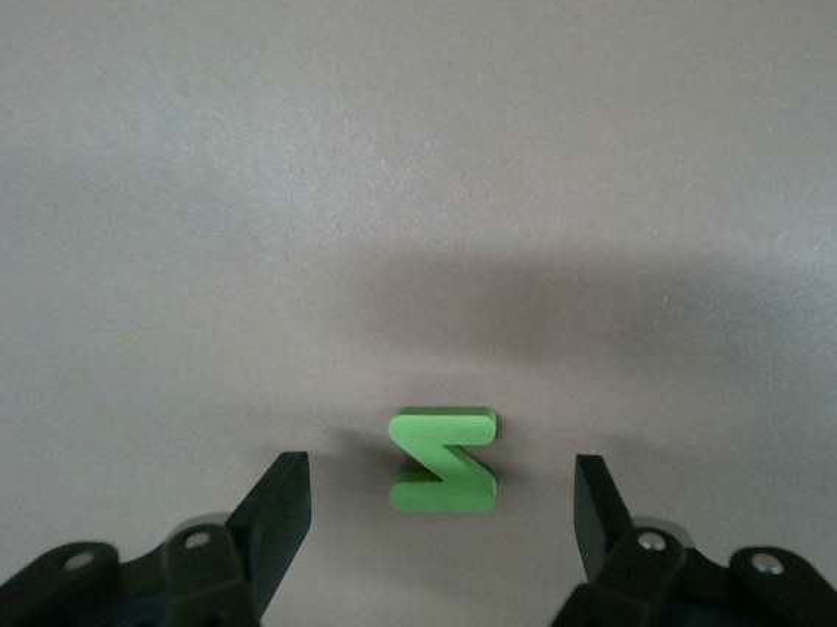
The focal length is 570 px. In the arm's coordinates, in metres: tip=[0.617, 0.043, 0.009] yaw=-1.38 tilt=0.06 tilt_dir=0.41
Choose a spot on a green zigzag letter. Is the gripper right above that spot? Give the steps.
Green zigzag letter: pixel (453, 483)
Going straight down, the gripper lands at: (442, 485)
Gap right in the image: about 0.003 m
Gap up in the image: about 0.001 m
Image right, in the arm's axes = (cos(yaw), sin(yaw)) = (cos(-1.38), sin(-1.38)) = (0.190, -0.982)
Image up, in the arm's axes = (-sin(yaw), cos(yaw)) = (0.982, 0.190)
Move = gap right * image right + gap up * image up = 0.003 * (0.190, -0.982) + 0.001 * (0.982, 0.190) = (0.002, -0.003) m
Target = tip + move = (0.617, 0.043) + (0.002, -0.003) = (0.619, 0.040) m
Distance to move = sqrt(0.002^2 + (-0.003)^2) = 0.004 m
Lined up (within 0.02 m)? 0.004 < 0.02, so yes
